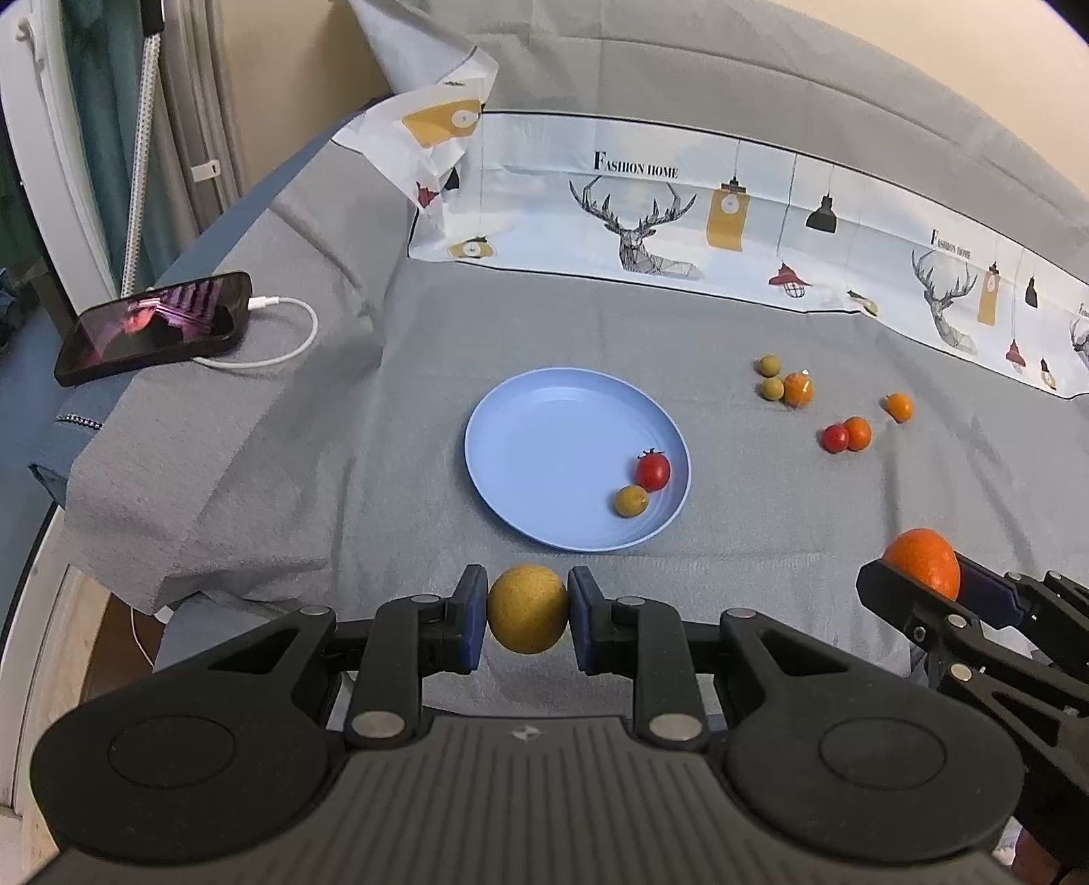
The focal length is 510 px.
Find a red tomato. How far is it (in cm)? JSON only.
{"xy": [652, 471], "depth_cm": 42.2}
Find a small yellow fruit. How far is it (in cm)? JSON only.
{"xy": [527, 600], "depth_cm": 12.5}
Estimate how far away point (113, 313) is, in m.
0.271
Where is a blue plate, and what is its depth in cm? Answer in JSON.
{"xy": [553, 440], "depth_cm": 45.4}
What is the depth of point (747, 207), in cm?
66.5
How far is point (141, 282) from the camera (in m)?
0.641
